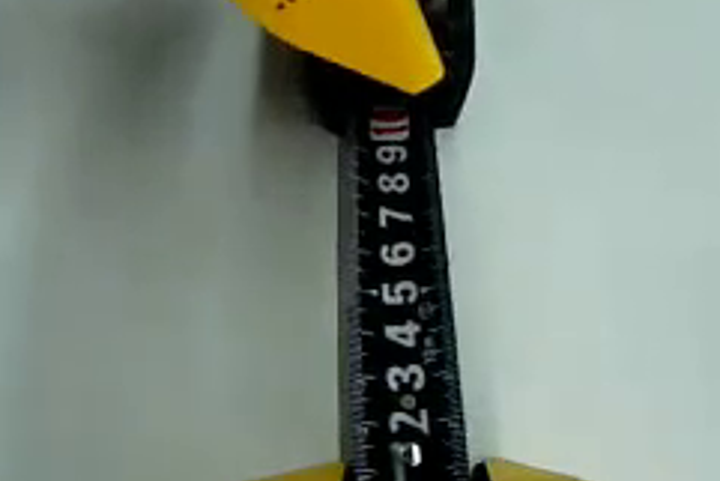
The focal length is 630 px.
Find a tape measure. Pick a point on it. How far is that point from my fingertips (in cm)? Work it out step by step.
Where the fingertips would meet: at (439, 455), depth ≈ 12.5 cm
Tape measure: at (404, 437), depth ≈ 11.3 cm
Forward = object depth - fingertip depth = 11.3 - 12.5 = -1.2 cm
Right of the fingertips ≈ -0.7 cm
Down from the fingertips ≈ -1.0 cm
Total distance = sqrt(forward^2 + right^2 + down^2) = sqrt((-1.2)^2 + (-0.7)^2 + (-1.0)^2) = 1.7 cm
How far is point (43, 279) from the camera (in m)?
0.15
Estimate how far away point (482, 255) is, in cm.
15.7
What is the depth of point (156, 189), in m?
0.17
